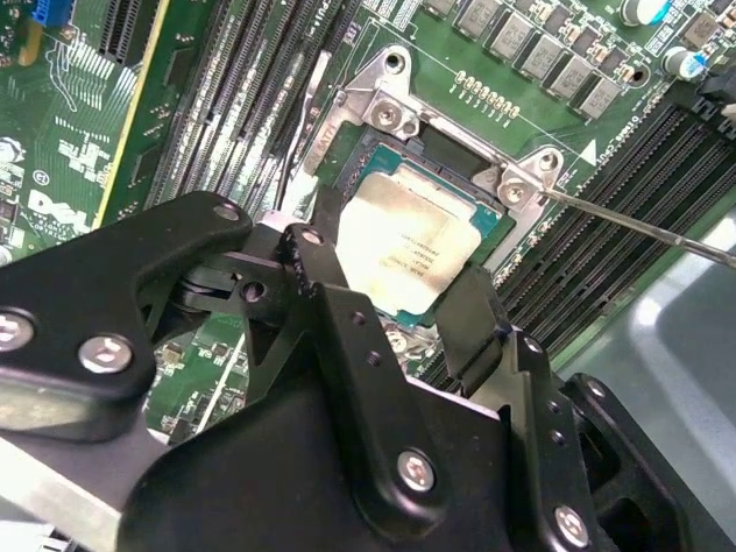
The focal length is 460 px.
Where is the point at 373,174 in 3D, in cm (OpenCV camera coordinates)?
(0.2, -3.1, 13.9)

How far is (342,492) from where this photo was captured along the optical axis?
0.064 m

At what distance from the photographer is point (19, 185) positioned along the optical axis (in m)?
0.152

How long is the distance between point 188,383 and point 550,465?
163 mm

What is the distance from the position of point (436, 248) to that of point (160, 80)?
9.2 centimetres

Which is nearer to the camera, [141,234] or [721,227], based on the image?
[141,234]

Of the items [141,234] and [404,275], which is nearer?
[141,234]

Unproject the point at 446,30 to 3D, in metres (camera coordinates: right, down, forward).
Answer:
(0.022, -0.067, 0.125)

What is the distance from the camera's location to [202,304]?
0.335ft

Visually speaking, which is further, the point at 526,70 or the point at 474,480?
the point at 526,70

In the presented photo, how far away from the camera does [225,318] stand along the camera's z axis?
0.179 meters

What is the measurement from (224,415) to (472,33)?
0.177 meters

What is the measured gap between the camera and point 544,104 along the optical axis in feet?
0.442

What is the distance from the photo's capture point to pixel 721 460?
12.4 cm

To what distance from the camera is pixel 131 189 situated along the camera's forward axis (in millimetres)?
130

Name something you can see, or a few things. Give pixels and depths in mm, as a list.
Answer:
- cpu (404, 246): 152 mm
- socket (361, 150): 140 mm
- thin lever rod (651, 232): 104 mm

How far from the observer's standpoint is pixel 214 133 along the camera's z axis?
0.140 meters
